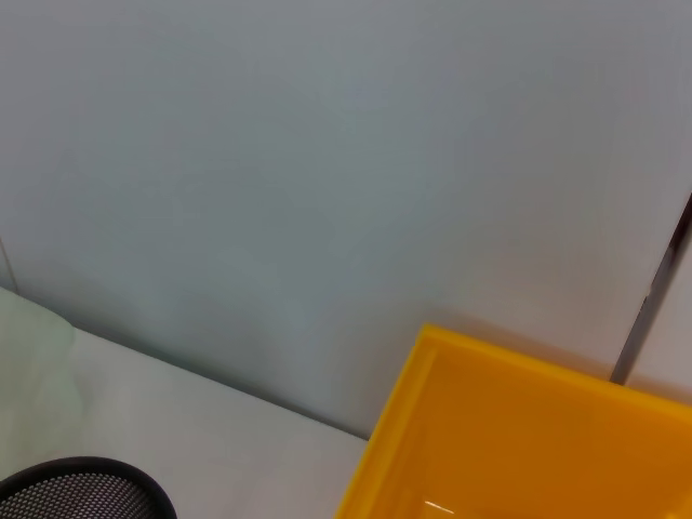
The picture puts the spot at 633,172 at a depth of 9.7 in.
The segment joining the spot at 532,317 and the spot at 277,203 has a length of 5.3 in.
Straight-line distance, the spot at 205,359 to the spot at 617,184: 11.0 in.
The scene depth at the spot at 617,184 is 9.9 in.
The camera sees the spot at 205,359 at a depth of 16.8 in.
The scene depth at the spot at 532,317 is 11.9 in.
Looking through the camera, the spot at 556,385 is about 11.4 in away.
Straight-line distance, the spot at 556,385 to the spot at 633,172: 3.9 in.
